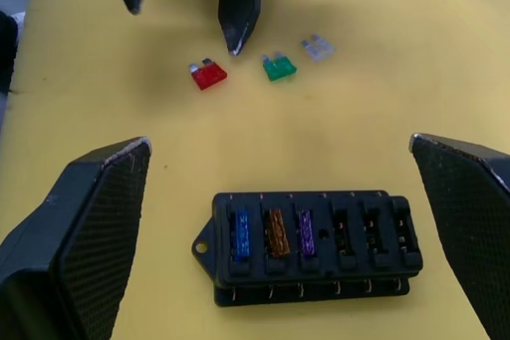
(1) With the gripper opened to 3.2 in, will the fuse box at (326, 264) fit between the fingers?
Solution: Yes
